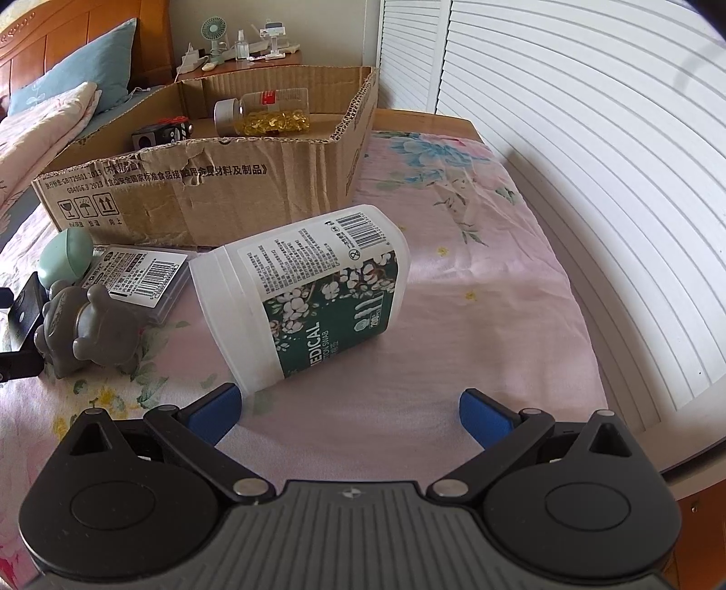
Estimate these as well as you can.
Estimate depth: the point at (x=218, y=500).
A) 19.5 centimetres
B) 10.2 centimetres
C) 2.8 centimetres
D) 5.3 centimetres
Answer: D
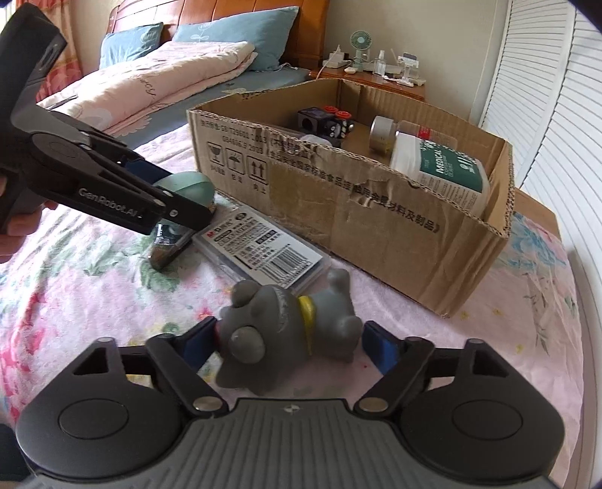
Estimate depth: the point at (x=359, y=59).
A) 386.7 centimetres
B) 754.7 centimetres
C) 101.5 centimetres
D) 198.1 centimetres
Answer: C
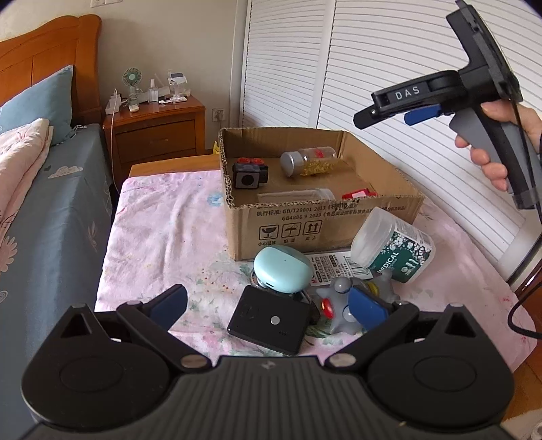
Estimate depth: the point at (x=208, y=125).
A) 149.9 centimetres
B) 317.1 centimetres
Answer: A
